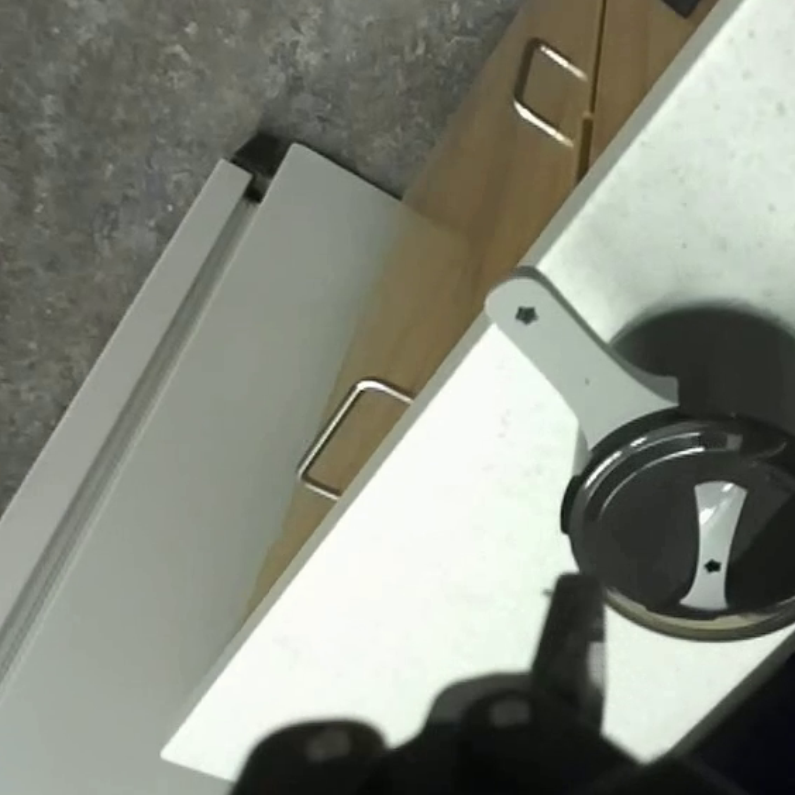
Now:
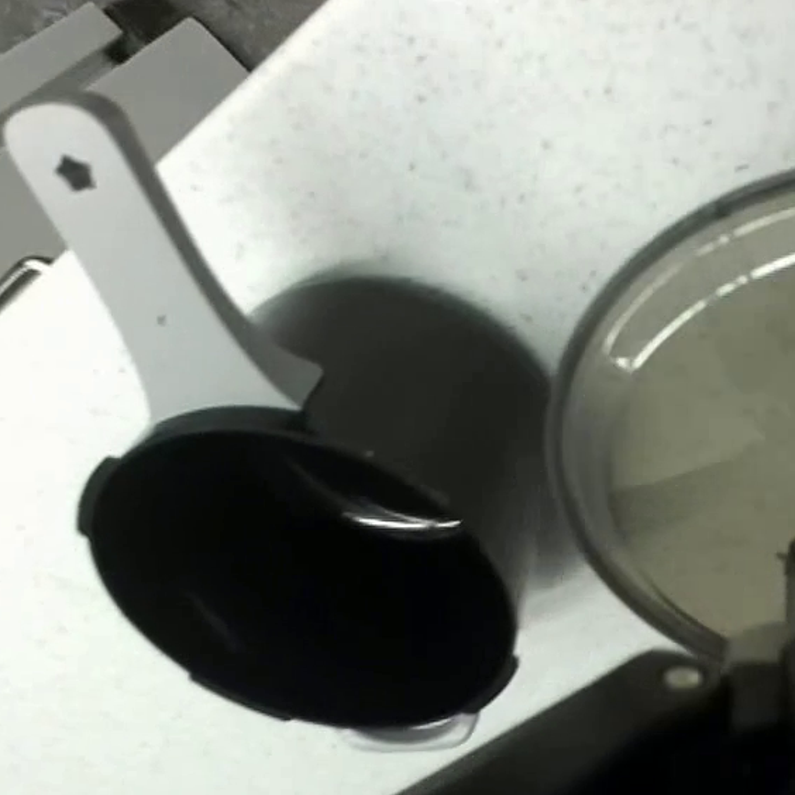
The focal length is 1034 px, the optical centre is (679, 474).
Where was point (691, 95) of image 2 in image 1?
out of view
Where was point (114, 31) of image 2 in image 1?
[246, 176]
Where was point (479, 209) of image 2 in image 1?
[732, 256]
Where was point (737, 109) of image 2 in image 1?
out of view
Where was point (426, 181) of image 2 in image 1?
[694, 248]
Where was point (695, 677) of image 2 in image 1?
on the gripper
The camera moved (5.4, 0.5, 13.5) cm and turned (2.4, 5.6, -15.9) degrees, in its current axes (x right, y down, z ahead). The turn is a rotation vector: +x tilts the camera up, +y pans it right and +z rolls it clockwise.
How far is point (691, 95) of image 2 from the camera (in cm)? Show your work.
In image 1: out of view, so can't triangulate
Depth by eye ≈ 24.8 cm
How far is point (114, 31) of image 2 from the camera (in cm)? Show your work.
In image 1: (246, 176)
Lens distortion: small
Without the rotation = (246, 176) rotated by (-2.4, -5.6, 15.9) degrees = (227, 86)
Disparity in x = 227 - 114 = 113 px
Pixels from centre = 227 - 679 = -452 px
Depth = (focal length × move right - pixels from centre × move ahead) / disparity = (1034 × 5.4 - (-452) × 13.5) / 113 = (5583.6 - (-6102)) / 113 = 11685.6 / 113 = 103.4 cm
